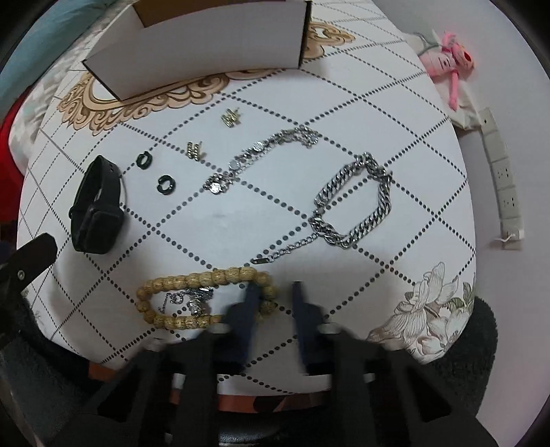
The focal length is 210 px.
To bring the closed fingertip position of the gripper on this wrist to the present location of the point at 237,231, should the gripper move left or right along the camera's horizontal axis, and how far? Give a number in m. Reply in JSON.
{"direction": "left", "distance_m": 0.023}

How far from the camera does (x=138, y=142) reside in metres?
0.131

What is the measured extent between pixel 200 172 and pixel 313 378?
0.160m

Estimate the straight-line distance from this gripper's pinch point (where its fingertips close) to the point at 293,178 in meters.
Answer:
0.072

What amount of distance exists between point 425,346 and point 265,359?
5.11 inches

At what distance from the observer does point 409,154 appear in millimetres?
131

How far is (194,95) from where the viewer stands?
134mm

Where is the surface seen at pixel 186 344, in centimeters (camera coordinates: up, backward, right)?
(-4.5, -7.2, -3.5)

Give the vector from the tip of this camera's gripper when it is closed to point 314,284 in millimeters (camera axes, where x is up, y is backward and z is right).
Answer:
(5, 4, 24)

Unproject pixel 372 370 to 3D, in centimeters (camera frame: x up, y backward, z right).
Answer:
(-5.4, -6.5, 3.9)

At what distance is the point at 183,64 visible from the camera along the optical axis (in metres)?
0.117

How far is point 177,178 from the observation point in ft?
0.424

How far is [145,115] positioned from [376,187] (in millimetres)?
188

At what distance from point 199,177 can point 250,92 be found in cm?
7.6

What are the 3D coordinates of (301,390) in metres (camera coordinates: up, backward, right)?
(-0.111, -0.120, 0.020)

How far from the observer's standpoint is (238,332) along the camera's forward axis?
0.274 feet

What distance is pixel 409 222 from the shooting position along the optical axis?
128 millimetres

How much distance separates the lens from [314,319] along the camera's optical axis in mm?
92

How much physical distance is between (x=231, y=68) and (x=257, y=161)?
9.2cm

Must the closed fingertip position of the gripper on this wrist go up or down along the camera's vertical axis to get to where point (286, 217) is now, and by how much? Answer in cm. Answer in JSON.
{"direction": "up", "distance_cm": 4.6}

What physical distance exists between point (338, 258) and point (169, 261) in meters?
0.108

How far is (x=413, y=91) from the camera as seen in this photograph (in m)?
0.136
